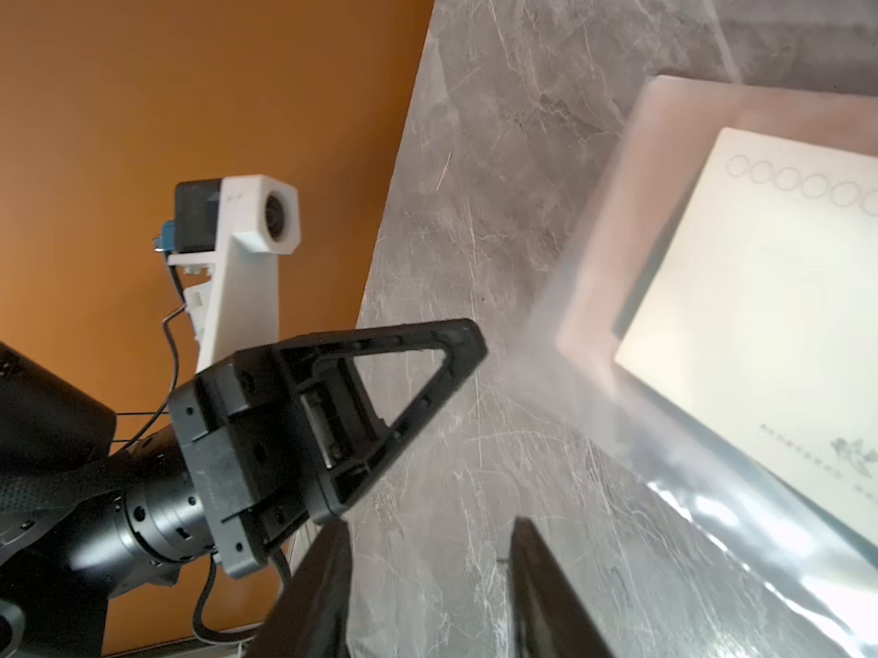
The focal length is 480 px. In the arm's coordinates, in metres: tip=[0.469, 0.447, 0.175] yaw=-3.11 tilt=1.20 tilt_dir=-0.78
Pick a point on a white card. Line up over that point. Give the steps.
White card: pixel (877, 319)
Where the gripper would land: (792, 494)
Error right in the picture: about 0.036 m
Error up in the picture: about 0.050 m
Picture right, in the arm's axes = (cos(yaw), sin(yaw)) = (cos(-3.11), sin(-3.11)) = (-1.000, -0.032)
Picture up, in the arm's axes = (-sin(yaw), cos(yaw)) = (0.032, -1.000)
Move = error right * picture right + error up * picture up = 0.036 * (-1.000, -0.032) + 0.050 * (0.032, -1.000) = (-0.034, -0.051) m
Goal = tip + move = (0.469, 0.447) + (-0.034, -0.051) = (0.435, 0.396) m
Length of the move = sqrt((-0.034)^2 + (-0.051)^2) = 0.061 m
Lined up already (within 0.02 m)? 0.061 >= 0.02, so no
